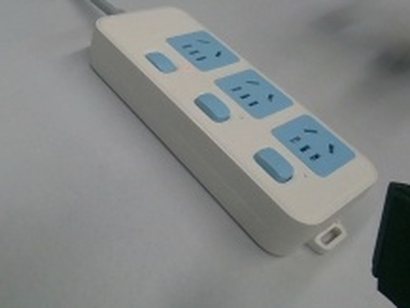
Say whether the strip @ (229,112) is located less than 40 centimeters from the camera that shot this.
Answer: yes
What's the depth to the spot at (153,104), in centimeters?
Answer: 21.7 centimeters.
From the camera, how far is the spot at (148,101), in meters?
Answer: About 0.218 meters.
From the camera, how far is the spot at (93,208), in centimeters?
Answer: The depth is 18.1 centimeters.
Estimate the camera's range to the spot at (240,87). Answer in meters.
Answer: It's roughly 0.231 meters from the lens.
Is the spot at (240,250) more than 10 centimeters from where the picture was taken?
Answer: yes
